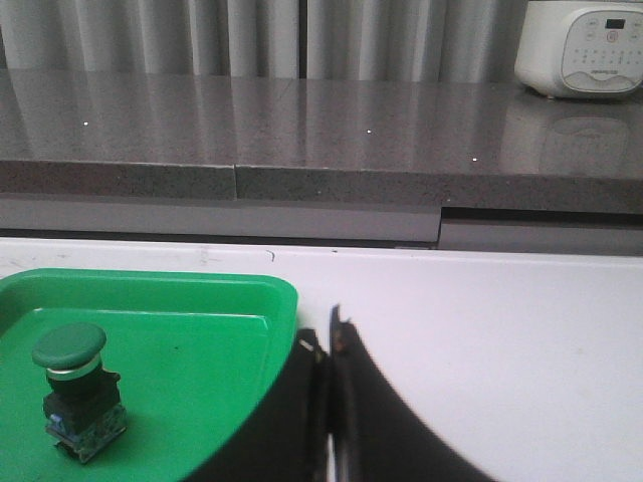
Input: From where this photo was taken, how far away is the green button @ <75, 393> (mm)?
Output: 284 mm.
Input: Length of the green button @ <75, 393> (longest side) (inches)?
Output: 3.2 in.
